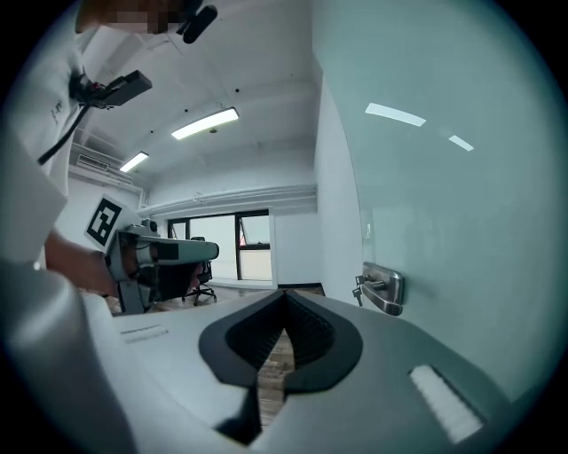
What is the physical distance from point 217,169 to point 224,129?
1042 millimetres

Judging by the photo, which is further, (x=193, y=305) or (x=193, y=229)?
(x=193, y=229)

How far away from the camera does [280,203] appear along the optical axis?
8.893 feet

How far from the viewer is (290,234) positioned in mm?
2630

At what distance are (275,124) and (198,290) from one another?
3.47 m

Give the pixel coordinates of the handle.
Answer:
[382,291]

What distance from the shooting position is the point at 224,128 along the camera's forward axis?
217.9cm

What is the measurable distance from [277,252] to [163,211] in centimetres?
342.9

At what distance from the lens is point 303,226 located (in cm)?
259.5

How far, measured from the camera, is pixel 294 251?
8.501ft

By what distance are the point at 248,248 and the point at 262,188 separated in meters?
1.40

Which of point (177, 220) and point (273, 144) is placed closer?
point (273, 144)

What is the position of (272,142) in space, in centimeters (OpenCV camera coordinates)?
(-28.2, -185.7, 272.5)

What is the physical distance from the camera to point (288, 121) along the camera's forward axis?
2170mm

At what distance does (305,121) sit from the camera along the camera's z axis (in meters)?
2.14

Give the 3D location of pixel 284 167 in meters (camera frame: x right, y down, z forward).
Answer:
(-0.022, -1.225, 2.705)

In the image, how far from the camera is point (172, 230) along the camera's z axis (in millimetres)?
3379
